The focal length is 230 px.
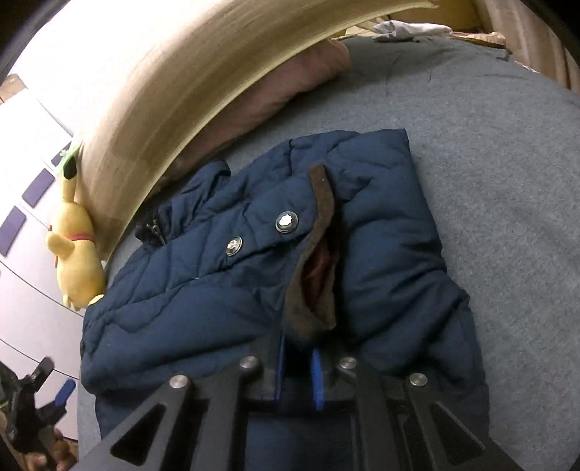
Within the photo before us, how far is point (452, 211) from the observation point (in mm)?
141

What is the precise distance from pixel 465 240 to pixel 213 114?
1.519 ft

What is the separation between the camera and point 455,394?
0.067 m

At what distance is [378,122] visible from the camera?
25.5 centimetres

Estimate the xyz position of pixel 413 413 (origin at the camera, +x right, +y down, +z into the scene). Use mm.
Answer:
(39, 55, 47)

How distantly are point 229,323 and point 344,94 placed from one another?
1.386 ft

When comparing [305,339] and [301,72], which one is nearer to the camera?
[305,339]

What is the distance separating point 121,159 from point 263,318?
55.1cm

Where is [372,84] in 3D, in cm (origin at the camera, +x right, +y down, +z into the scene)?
(15.2, -29.0, 34.3)

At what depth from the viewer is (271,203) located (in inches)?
6.28

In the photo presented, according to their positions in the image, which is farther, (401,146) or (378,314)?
(401,146)

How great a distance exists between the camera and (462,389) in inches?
2.59

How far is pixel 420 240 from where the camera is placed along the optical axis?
0.336 feet

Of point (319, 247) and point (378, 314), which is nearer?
point (378, 314)

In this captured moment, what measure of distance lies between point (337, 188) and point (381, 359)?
10.4cm

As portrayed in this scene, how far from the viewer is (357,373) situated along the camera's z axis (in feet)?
0.223

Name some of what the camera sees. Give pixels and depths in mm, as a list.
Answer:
- jacket (201, 270): 158 mm
- brown-lined cuff (313, 270): 112 mm
- pink pillow (287, 88): 432 mm

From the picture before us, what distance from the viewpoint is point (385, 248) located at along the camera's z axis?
0.352 ft
